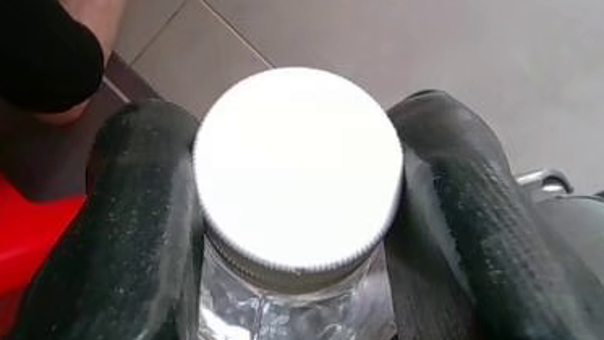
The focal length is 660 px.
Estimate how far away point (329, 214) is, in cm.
7.9
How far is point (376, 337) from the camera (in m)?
0.107
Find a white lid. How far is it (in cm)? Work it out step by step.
Position in the image: (297, 151)
Opposite edges: (298, 68), (298, 272)
Span in pixels = 272 - 68 = 204 px
Actual span: about 2.7 cm
Distance from the camera = focal length * actual span / span in pixels = 660 * 2.7 / 204 = 8.7 cm
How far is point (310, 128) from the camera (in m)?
0.084
